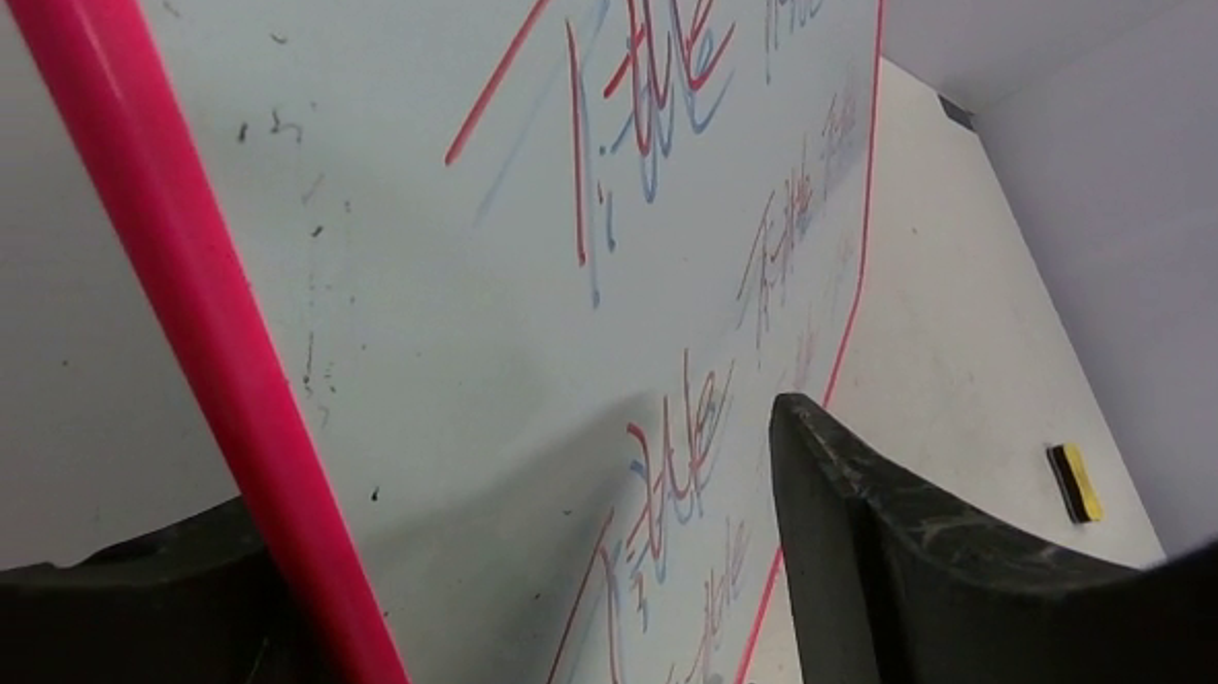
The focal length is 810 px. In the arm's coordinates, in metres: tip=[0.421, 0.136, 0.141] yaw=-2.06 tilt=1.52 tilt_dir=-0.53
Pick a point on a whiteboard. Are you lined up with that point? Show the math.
Whiteboard: pixel (524, 85)
Going straight down, the gripper lands at: (615, 409)
Offset right in the picture ≈ -0.055 m
Offset up in the picture ≈ 0.006 m
Picture right, in the arm's axes = (cos(yaw), sin(yaw)) = (cos(-2.06), sin(-2.06)) = (-0.470, -0.883)
Picture up, in the arm's axes = (-sin(yaw), cos(yaw)) = (0.883, -0.470)
Move = offset right × picture right + offset up × picture up = -0.055 × (-0.470, -0.883) + 0.006 × (0.883, -0.470) = (0.031, 0.046) m
New position = tip + move = (0.421, 0.136) + (0.031, 0.046) = (0.452, 0.182) m
Length of the move = √(0.031² + 0.046²) = 0.055 m
Lined up (within 0.02 m)? 0.055 ≥ 0.02, so no
